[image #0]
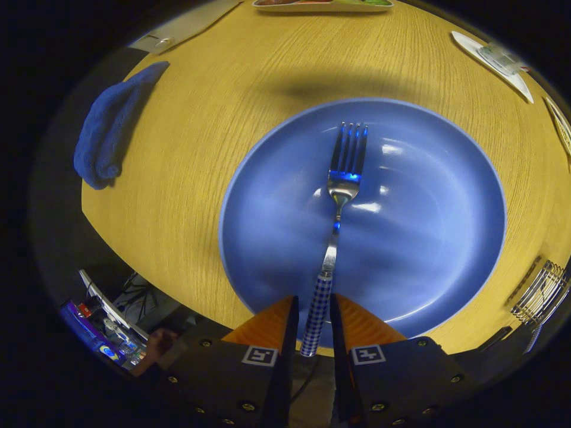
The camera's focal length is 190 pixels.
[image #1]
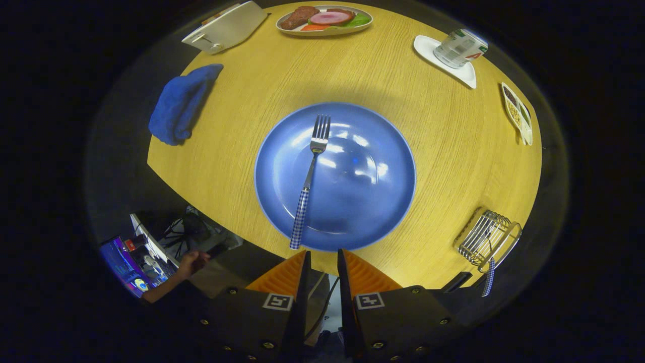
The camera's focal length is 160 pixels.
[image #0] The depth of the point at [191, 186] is 6.1 inches.
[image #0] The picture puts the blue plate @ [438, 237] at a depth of 4.0 inches.
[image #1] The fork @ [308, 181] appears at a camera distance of 8.0 inches.
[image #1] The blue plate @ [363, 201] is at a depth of 8.1 inches.
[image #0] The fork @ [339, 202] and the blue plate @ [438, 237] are 3.1 inches apart.
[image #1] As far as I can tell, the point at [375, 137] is 7.4 inches from the camera.
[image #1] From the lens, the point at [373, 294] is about 2.6 inches away.
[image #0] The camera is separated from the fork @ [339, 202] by 4.4 inches.
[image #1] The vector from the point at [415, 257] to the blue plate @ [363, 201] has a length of 6.1 inches.
